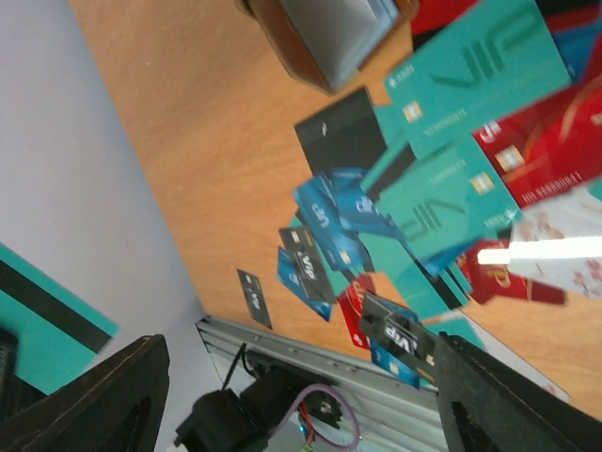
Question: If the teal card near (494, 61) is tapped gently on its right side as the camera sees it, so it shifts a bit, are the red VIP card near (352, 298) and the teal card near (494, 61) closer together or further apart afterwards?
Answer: Closer together.

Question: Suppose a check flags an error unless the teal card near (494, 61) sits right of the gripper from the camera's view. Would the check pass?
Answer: Yes.

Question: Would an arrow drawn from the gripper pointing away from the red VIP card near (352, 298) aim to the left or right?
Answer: Left.

